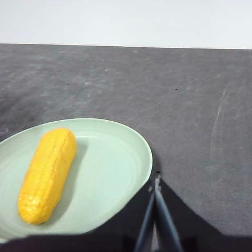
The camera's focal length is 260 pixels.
The corn located at (49,173) has a width of 3.9 cm.
From the camera's viewpoint, the farther of the plate located at (111,165) and the corn located at (49,173) is the plate.
The real-world distance between the plate located at (111,165) and the corn located at (49,173) is approximately 7.9 cm.
